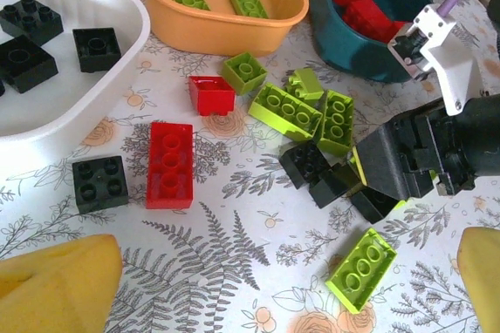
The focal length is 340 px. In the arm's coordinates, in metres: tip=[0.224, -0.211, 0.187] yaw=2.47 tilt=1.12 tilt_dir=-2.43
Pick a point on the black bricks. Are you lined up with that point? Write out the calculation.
Black bricks: at (332, 186)
Going straight down, the gripper lands at: (196, 321)
Gap right in the image ≈ 0.092 m
Gap up in the image ≈ 0.097 m
Image right, in the arm's axes = (cos(yaw), sin(yaw)) = (cos(2.47), sin(2.47)) = (-0.783, 0.622)
Image up, in the arm's axes = (-sin(yaw), cos(yaw)) = (-0.622, -0.783)
Move = gap right · image right + gap up · image up = 0.092 · (-0.783, 0.622) + 0.097 · (-0.622, -0.783) = (-0.132, -0.019) m
New position = tip + move = (0.224, -0.211) + (-0.132, -0.019) = (0.092, -0.230) m
Distance to move = √((-0.132)² + (-0.019)²) = 0.133 m
Lined up (within 0.02 m)? 0.133 ≥ 0.02, so no
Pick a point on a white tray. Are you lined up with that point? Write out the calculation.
White tray: at (96, 111)
Going straight down, the gripper lands at: (196, 321)
Gap right in the image ≈ -0.093 m
Gap up in the image ≈ 0.120 m
Image right, in the arm's axes = (cos(yaw), sin(yaw)) = (cos(2.47), sin(2.47)) = (-0.783, 0.622)
Image up, in the arm's axes = (-sin(yaw), cos(yaw)) = (-0.622, -0.783)
Move = gap right · image right + gap up · image up = -0.093 · (-0.783, 0.622) + 0.120 · (-0.622, -0.783) = (-0.002, -0.152) m
New position = tip + move = (0.224, -0.211) + (-0.002, -0.152) = (0.222, -0.363) m
Distance to move = √((-0.002)² + (-0.152)²) = 0.152 m
Lined up (within 0.02 m)? 0.152 ≥ 0.02, so no
